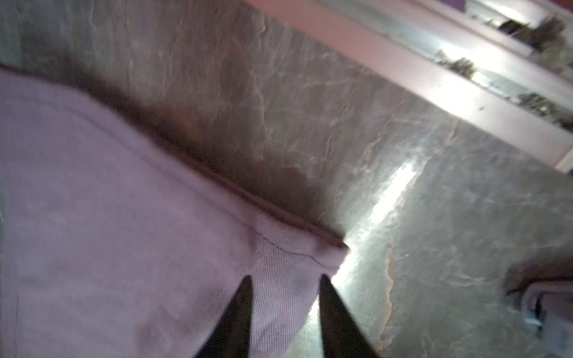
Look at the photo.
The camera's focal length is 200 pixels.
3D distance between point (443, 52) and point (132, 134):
0.18 metres.
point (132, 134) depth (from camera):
0.12 metres.
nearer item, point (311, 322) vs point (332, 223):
Point (332, 223).
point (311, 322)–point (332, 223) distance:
0.07 metres.
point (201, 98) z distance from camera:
0.11 metres.
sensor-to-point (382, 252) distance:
0.12 metres.
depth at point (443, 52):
0.11 metres.
